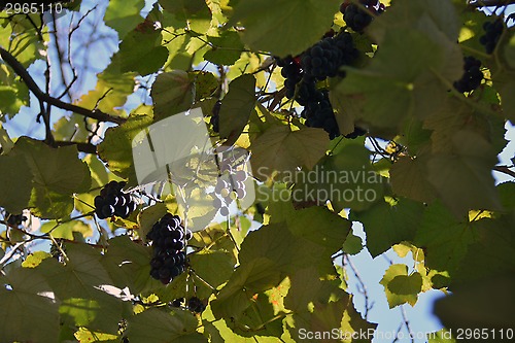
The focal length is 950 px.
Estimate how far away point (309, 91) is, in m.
1.314
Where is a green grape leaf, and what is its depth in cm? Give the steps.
Location: (400, 81)
Opposite edges: (339, 114), (456, 48)
Size in pixels = √((456 − 339)² + (114 − 48)²) = 134 px
True size ≈ 13.6 cm
Depth = focal length × true size / size in pixels = 950 × 13.6 / 134 = 96.4 cm
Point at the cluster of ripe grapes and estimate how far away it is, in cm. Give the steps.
Location: (316, 72)
Opposite edges: (306, 125), (328, 35)
Size in pixels = √((328 − 306)² + (125 − 35)²) = 93 px
True size ≈ 12.5 cm
Depth = focal length × true size / size in pixels = 950 × 12.5 / 93 = 127.7 cm
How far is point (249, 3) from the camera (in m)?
1.108
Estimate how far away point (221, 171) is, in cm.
151.0
